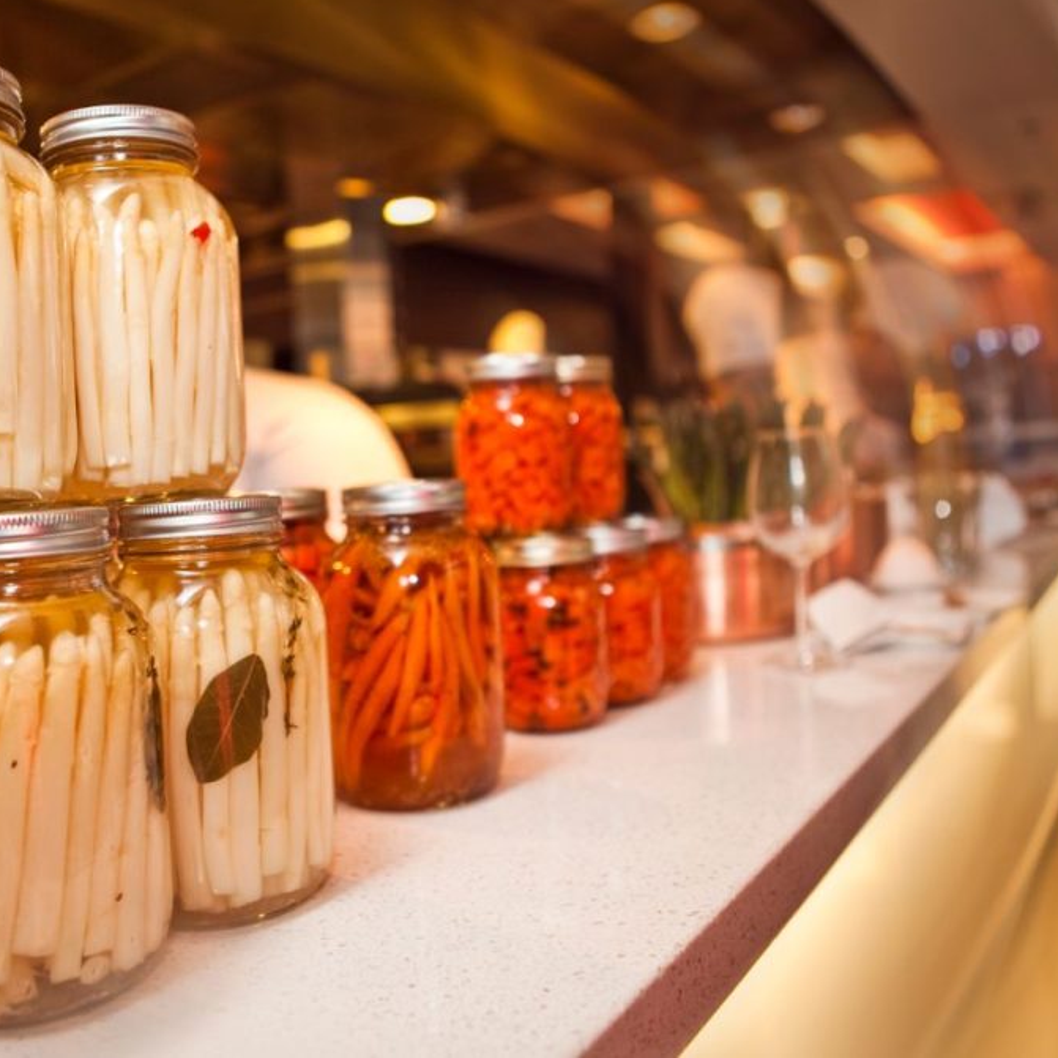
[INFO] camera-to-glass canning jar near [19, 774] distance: 617 mm
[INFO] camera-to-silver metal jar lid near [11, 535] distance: 616 mm
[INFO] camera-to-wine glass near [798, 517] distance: 1357 mm
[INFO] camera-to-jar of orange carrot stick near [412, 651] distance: 882 mm
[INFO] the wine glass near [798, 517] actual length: 233 mm
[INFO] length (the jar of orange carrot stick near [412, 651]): 210 mm
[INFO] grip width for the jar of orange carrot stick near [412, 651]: 107 mm
